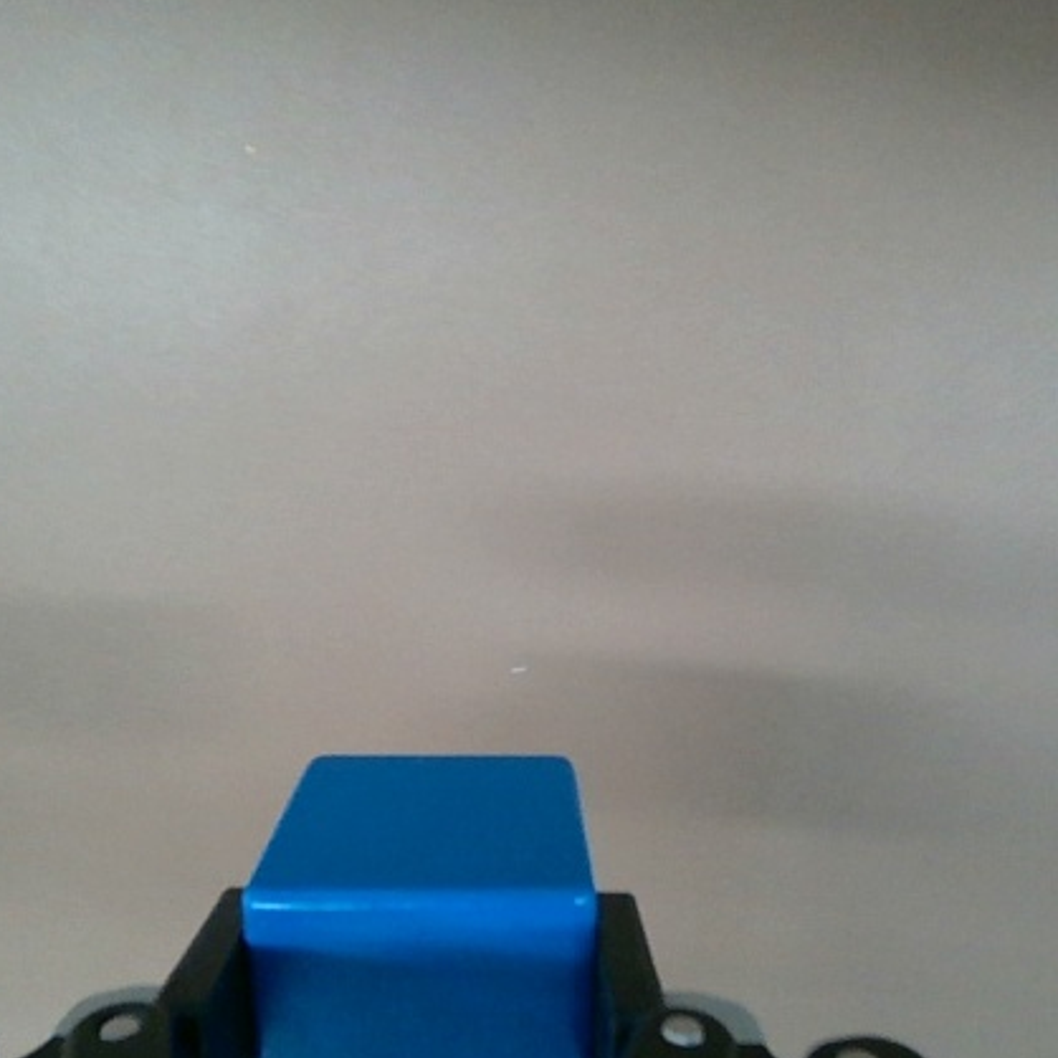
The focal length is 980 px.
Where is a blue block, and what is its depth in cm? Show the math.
Pixel: (423, 889)
Endpoints: (254, 973), (591, 973)
Apparent size = 591 - 254 = 337 px
Real size: about 4.6 cm
Depth = focal length * real size / apparent size = 980 * 4.6 / 337 = 13.4 cm
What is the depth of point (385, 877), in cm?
13.7
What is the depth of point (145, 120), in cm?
34.3
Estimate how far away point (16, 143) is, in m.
0.34
